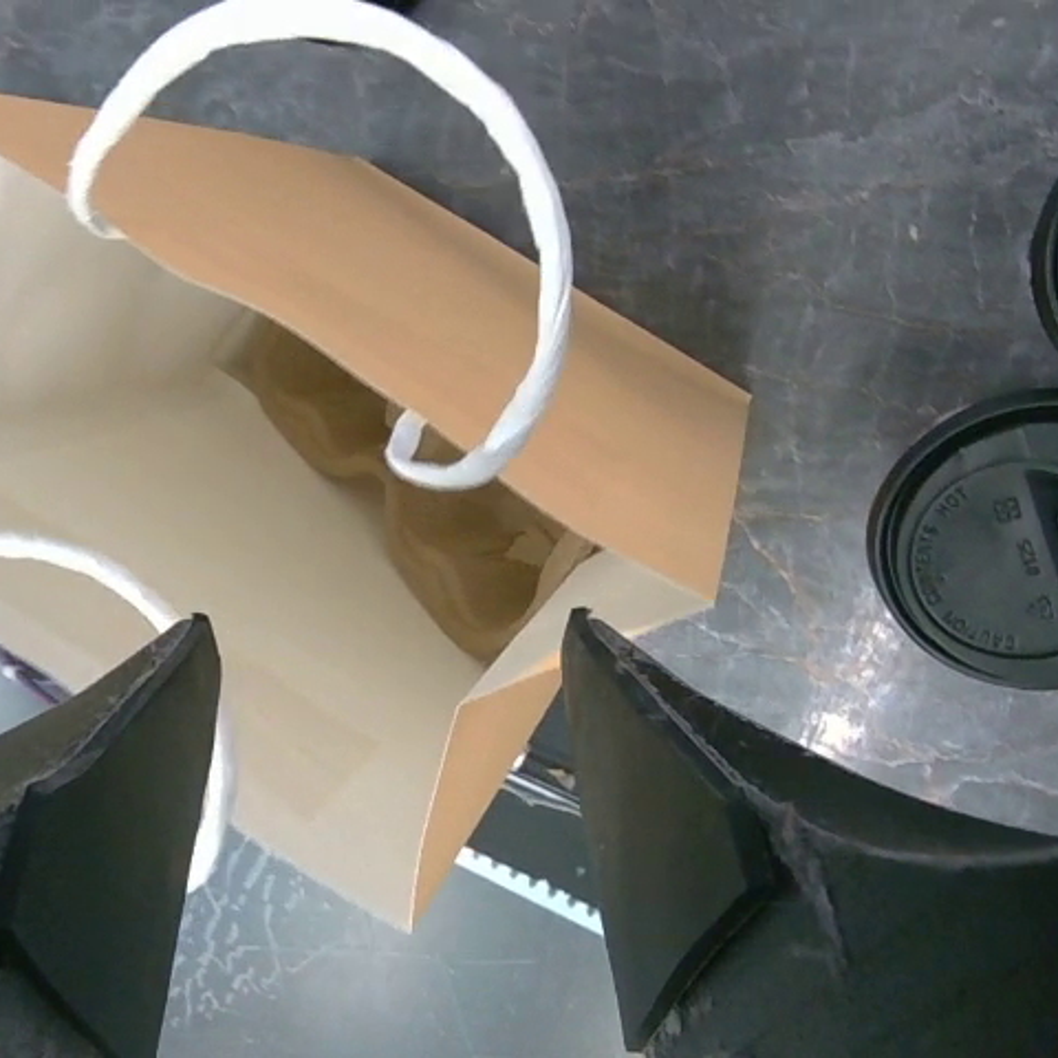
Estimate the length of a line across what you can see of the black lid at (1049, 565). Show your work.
True size ≈ 8.7 cm
Edges: (1049, 391), (1049, 688)
Size in the image = 688 − 391 = 297 px
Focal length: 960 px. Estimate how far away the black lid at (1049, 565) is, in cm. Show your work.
Distance from the camera = focal length × true size ÷ size in the image = 960 × 8.7 ÷ 297 = 28.1 cm
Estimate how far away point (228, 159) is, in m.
0.292
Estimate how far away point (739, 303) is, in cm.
39.9
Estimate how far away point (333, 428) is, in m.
0.387
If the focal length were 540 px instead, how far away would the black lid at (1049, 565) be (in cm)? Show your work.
Distance from the camera = focal length × true size ÷ size in the image = 540 × 8.7 ÷ 297 = 15.8 cm
